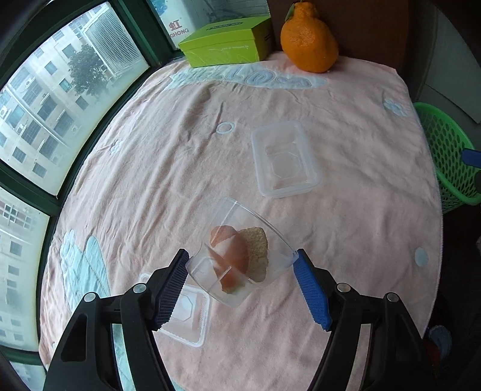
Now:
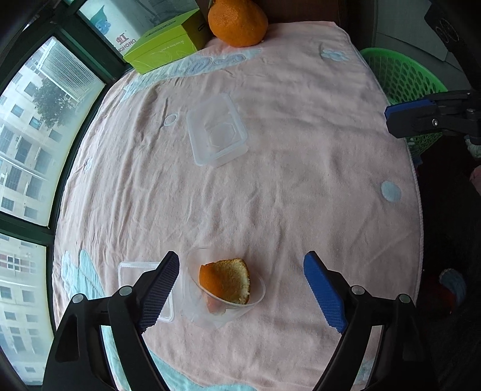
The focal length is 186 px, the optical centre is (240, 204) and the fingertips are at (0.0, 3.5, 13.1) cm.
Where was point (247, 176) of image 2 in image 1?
[306, 217]
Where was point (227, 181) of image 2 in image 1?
[284, 216]
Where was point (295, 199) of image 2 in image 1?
[345, 250]
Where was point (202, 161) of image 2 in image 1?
[266, 192]
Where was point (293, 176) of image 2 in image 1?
[349, 228]
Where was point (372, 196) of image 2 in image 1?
[406, 260]
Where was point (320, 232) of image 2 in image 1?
[359, 285]
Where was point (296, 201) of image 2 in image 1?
[346, 253]
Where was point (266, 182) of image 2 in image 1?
[323, 227]
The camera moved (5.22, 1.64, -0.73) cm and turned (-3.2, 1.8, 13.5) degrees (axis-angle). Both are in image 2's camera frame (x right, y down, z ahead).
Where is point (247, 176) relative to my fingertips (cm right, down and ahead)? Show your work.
Same point in image 1: (306, 217)
Lens distortion: small
Corrected for the turn = (306, 217) rotated by (3.2, -1.8, -13.5) degrees = (300, 192)
Shift in x = 300 - 247 = 53 px
Pixels from centre = 300 - 240 = 60 px
Depth = (focal length * move right - pixels from centre * move ahead) / shift = (186 * 5.22 - 60 * (-0.73)) / 53 = (970.92 - (-43.8)) / 53 = 1014.72 / 53 = 19.1 cm
Right of the camera = (x - centre x) * depth / focal length = (247 - 240) * 19.1 / 186 = 0.7 cm
Down from the camera = (y - centre y) * depth / focal length = (176 - 204) * 19.1 / 186 = -2.9 cm
From the fingertips = (right, down, depth) - fingertips = (0.7, -2.9, 19.1) - (0.0, 3.5, 13.1) = (0.7, -6.4, 6.0) cm
If I closed now, would that point be between the fingertips? no
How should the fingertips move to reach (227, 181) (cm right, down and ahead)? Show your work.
Same point in image 1: (284, 216)
Lens distortion: small
Corrected for the turn = (284, 216) rotated by (3.2, -1.8, -13.5) degrees = (278, 196)
Shift in x = 278 - 227 = 51 px
Pixels from centre = 278 - 240 = 38 px
Depth = (focal length * move right - pixels from centre * move ahead) / shift = (186 * 5.22 - 38 * (-0.73)) / 51 = (970.92 - (-27.74)) / 51 = 998.66 / 51 = 19.6 cm
Right of the camera = (x - centre x) * depth / focal length = (227 - 240) * 19.6 / 186 = -1.4 cm
Down from the camera = (y - centre y) * depth / focal length = (181 - 204) * 19.6 / 186 = -2.4 cm
From the fingertips = (right, down, depth) - fingertips = (-1.4, -2.4, 19.6) - (0.0, 3.5, 13.1) = (-1.4, -5.9, 6.5) cm
If I closed now, would that point be between the fingertips? no
